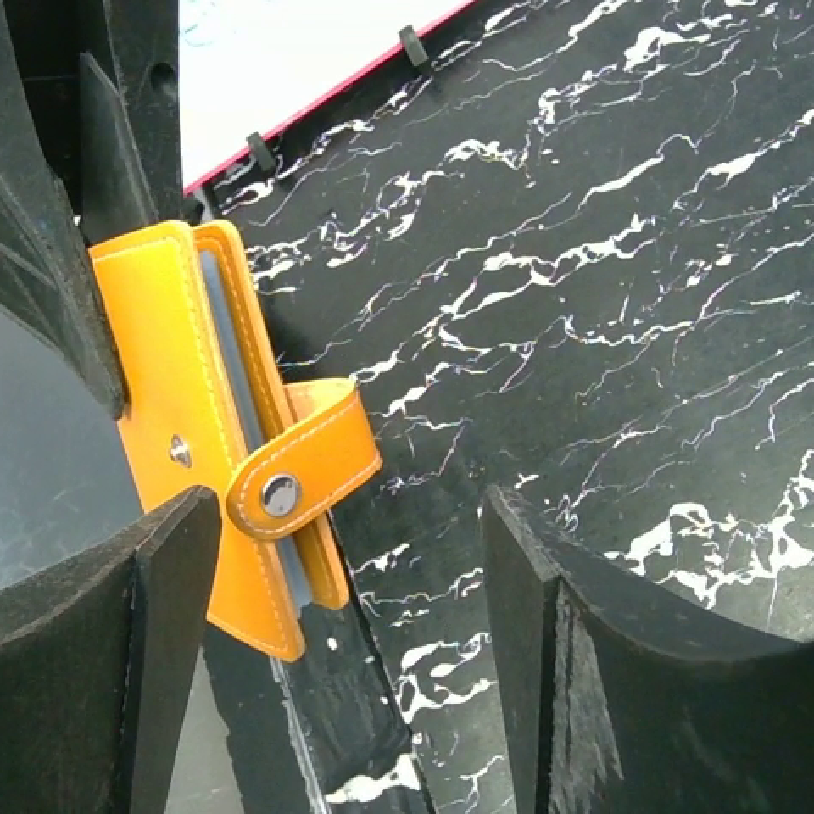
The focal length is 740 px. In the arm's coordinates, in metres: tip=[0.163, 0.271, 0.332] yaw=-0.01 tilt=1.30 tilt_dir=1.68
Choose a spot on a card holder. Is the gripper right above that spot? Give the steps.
Card holder: at (280, 479)
Spot straight below the gripper: (597, 643)
Offset right in the image ≈ -0.018 m
Offset up in the image ≈ 0.008 m
Image right, in the arm's axes = (cos(yaw), sin(yaw)) = (cos(-0.01), sin(-0.01)) = (1.000, -0.010)
Image up, in the arm's axes = (-sin(yaw), cos(yaw)) = (0.010, 1.000)
Move = offset right * image right + offset up * image up = -0.018 * (1.000, -0.010) + 0.008 * (0.010, 1.000) = (-0.018, 0.008) m
Goal = tip + move = (0.163, 0.271) + (-0.018, 0.008) = (0.145, 0.279) m
Length of the move = sqrt((-0.018)^2 + 0.008^2) = 0.01970 m
Lined up (within 0.02 m)? 0.01970 < 0.02, so yes
